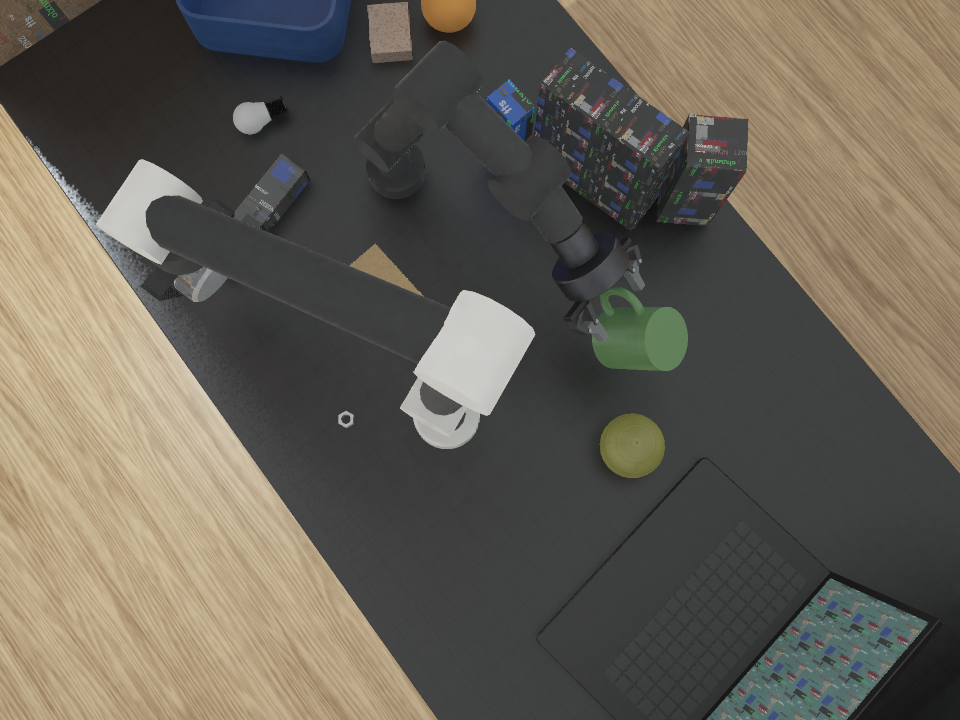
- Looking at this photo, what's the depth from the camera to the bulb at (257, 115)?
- 131 centimetres.
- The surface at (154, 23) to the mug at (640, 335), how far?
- 85 centimetres.
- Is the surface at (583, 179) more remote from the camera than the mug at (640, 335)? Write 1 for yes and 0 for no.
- 1
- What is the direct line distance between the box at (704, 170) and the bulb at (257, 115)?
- 61 centimetres.
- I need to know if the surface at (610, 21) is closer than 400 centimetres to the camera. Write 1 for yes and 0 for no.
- 1
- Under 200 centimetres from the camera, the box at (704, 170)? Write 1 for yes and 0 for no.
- 1
